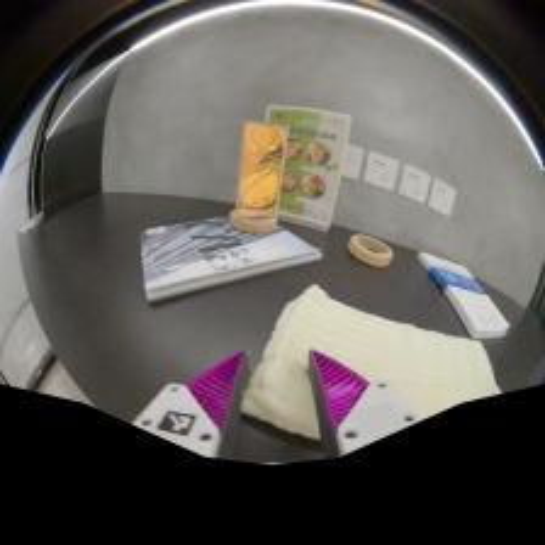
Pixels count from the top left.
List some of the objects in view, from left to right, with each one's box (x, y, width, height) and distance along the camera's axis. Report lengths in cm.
book: [141, 217, 180, 85]; 32.3 cm
beige tape roll: [229, 209, 48, 25]; 43.3 cm
pale yellow cloth: [243, 285, 258, 153]; 18.3 cm
book: [265, 105, 85, 126]; 49.3 cm
white wall socket: [341, 146, 24, 34]; 46.7 cm
beige tape roll: [348, 234, 46, 34]; 45.9 cm
white wall socket: [365, 151, 34, 39]; 46.2 cm
white wall socket: [399, 165, 32, 39]; 44.3 cm
white wall socket: [428, 180, 29, 37]; 42.5 cm

